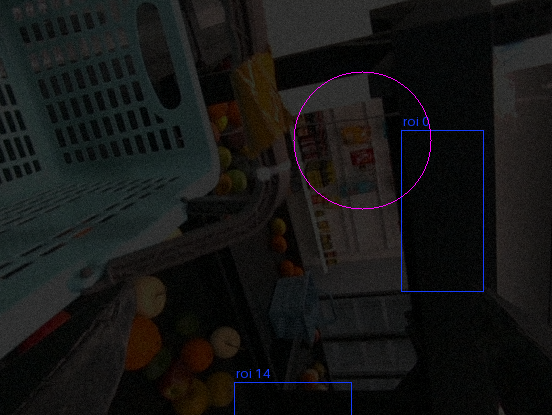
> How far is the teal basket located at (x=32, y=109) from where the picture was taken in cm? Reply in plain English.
From where the picture was taken, the teal basket located at (x=32, y=109) is about 44.3 centimetres away.
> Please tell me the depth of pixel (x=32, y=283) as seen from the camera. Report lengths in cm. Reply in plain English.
The range from the camera to pixel (x=32, y=283) is 20.9 centimetres.
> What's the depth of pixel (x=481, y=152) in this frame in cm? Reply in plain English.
Pixel (x=481, y=152) appears at a camera distance of 46.6 centimetres.
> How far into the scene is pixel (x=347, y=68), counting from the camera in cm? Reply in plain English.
The estimated depth of pixel (x=347, y=68) from the camera is 86.7 centimetres.
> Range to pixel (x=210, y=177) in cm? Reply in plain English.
The estimated depth of pixel (x=210, y=177) from the camera is 43.3 centimetres.
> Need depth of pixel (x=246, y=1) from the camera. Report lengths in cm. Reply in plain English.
From the lens, pixel (x=246, y=1) is about 22.3 centimetres away.
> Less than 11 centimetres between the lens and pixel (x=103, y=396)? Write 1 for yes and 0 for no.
1
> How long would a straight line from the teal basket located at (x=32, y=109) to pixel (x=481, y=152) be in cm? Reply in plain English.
A string stretched from the teal basket located at (x=32, y=109) to pixel (x=481, y=152) would measure 49.1 centimetres.
